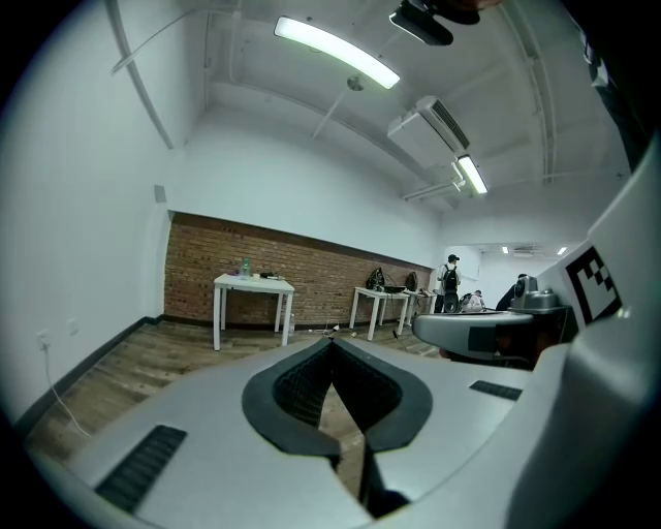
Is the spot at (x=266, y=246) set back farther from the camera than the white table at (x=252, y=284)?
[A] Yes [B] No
[A] Yes
